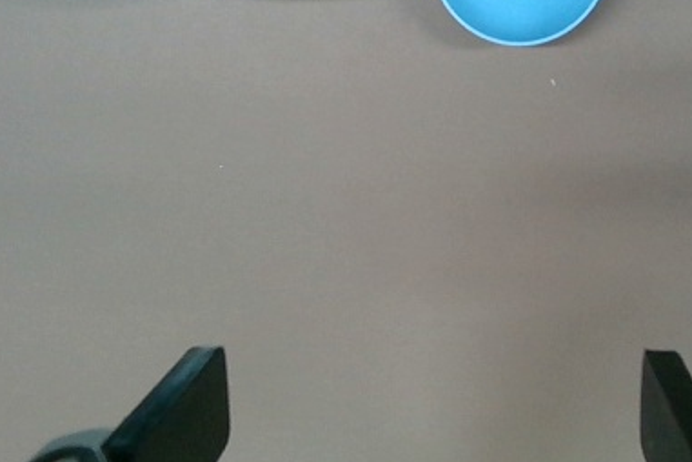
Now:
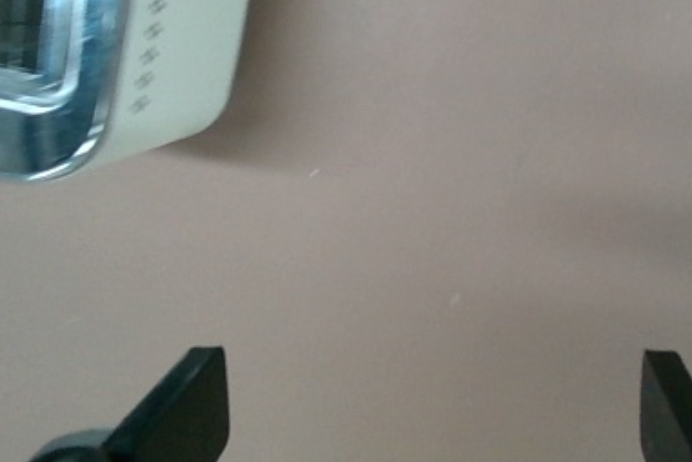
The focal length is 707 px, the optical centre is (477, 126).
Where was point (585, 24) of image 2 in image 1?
out of view
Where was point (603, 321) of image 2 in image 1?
[683, 79]
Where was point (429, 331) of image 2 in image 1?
[532, 116]
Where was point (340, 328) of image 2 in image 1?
[454, 127]
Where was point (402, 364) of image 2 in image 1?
[513, 150]
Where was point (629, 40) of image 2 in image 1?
out of view
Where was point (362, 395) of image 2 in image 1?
[482, 185]
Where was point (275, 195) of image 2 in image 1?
[378, 18]
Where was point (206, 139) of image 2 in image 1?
out of view
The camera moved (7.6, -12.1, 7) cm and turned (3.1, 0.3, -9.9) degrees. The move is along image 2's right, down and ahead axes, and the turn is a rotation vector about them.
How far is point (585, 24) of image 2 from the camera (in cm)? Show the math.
Match in image 1: out of view, so can't triangulate
Estimated depth: about 49.0 cm
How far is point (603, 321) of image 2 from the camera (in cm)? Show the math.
Match in image 1: (683, 79)
Lens distortion: small
Corrected for the turn = (683, 79) rotated by (-3.1, -0.3, 9.9) degrees = (681, 153)
Disparity in y = 153 - 321 = -168 px
Pixels from centre = 153 - 126 = 27 px
Depth = (focal length * move down - pixels from centre * move ahead) / disparity = (707 * (-12.1) - 27 * 7) / (-168) = (-8554.7 - 189) / (-168) = -8743.7 / (-168) = 52.0 cm
